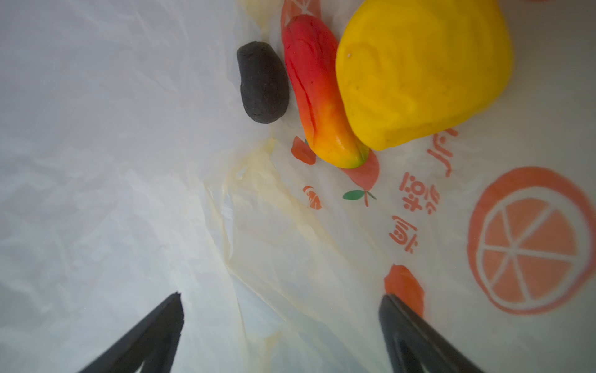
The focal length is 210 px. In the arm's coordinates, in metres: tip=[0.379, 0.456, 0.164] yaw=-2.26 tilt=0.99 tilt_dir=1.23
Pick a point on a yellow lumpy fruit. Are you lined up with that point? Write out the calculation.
Yellow lumpy fruit: pixel (422, 67)
Where the gripper would land if lowered vertically: (436, 179)
Gap right in the picture ≈ -0.016 m
Gap up in the picture ≈ 0.076 m
Picture right, in the arm's axes = (cos(yaw), sin(yaw)) = (cos(-2.26), sin(-2.26)) = (-0.636, -0.772)
Picture up, in the arm's axes = (-sin(yaw), cos(yaw)) = (0.772, -0.636)
Move = gap right × picture right + gap up × picture up = -0.016 × (-0.636, -0.772) + 0.076 × (0.772, -0.636) = (0.069, -0.036) m
Goal = tip + move = (0.379, 0.456) + (0.069, -0.036) = (0.448, 0.420) m
Length of the move = √(0.069² + (-0.036)²) = 0.078 m
Lined up (within 0.02 m)? 0.078 ≥ 0.02, so no
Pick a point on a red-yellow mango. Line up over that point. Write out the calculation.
Red-yellow mango: pixel (319, 96)
Where the gripper would land if lowered vertically: (436, 179)
Gap right in the picture ≈ -0.092 m
Gap up in the picture ≈ 0.037 m
Picture right, in the arm's axes = (cos(yaw), sin(yaw)) = (cos(-2.26), sin(-2.26)) = (-0.636, -0.772)
Picture up, in the arm's axes = (-sin(yaw), cos(yaw)) = (0.772, -0.636)
Move = gap right × picture right + gap up × picture up = -0.092 × (-0.636, -0.772) + 0.037 × (0.772, -0.636) = (0.087, 0.047) m
Goal = tip + move = (0.379, 0.456) + (0.087, 0.047) = (0.466, 0.503) m
Length of the move = √(0.087² + 0.047²) = 0.099 m
Lined up before moving (within 0.02 m)? 0.099 ≥ 0.02, so no
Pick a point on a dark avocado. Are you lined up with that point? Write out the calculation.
Dark avocado: pixel (262, 82)
Where the gripper would land if lowered vertically: (436, 179)
Gap right in the picture ≈ -0.175 m
Gap up in the picture ≈ 0.024 m
Picture right, in the arm's axes = (cos(yaw), sin(yaw)) = (cos(-2.26), sin(-2.26)) = (-0.636, -0.772)
Picture up, in the arm's axes = (-sin(yaw), cos(yaw)) = (0.772, -0.636)
Move = gap right × picture right + gap up × picture up = -0.175 × (-0.636, -0.772) + 0.024 × (0.772, -0.636) = (0.130, 0.120) m
Goal = tip + move = (0.379, 0.456) + (0.130, 0.120) = (0.509, 0.576) m
Length of the move = √(0.130² + 0.120²) = 0.177 m
Lined up (within 0.02 m)? 0.177 ≥ 0.02, so no
